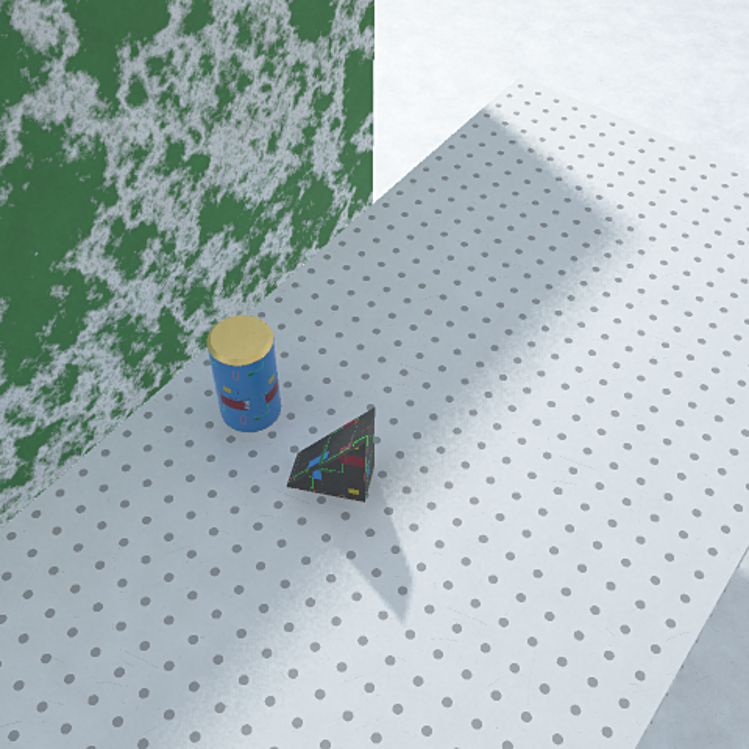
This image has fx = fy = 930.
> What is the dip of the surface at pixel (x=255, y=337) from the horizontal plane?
0°
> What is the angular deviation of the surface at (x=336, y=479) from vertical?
0°
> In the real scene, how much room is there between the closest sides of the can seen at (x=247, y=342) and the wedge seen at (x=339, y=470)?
4 cm
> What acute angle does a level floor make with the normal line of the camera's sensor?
51°
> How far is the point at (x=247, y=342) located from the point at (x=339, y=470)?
16 cm
